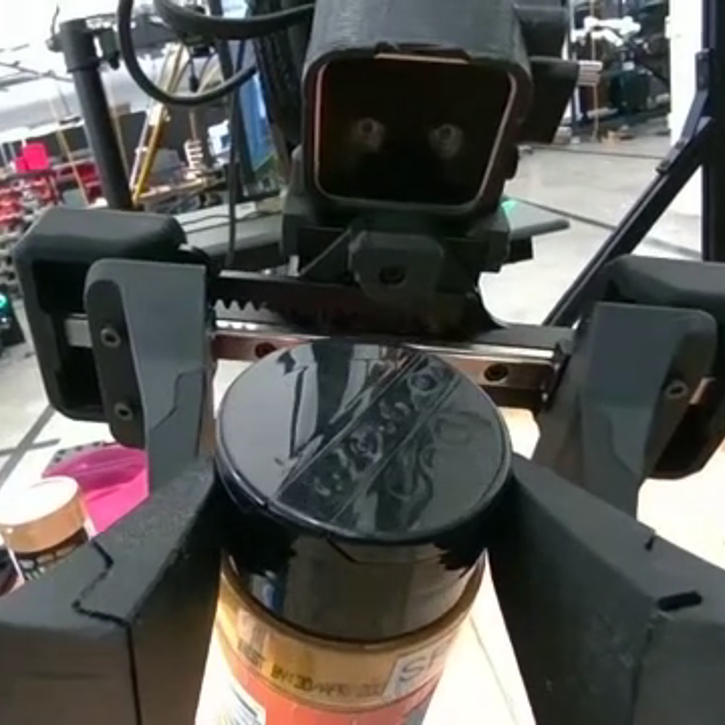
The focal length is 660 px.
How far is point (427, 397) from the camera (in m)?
0.102
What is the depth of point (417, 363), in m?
0.108
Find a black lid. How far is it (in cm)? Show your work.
Pixel: (365, 440)
Edge pixels: (344, 637), (374, 344)
Apparent size = sqrt((374 - 344)^2 + (637 - 344)^2) = 295 px
Physical size: about 4.6 cm
Depth = focal length * physical size / apparent size = 660 * 4.6 / 295 = 10.3 cm
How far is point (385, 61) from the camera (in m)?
0.138
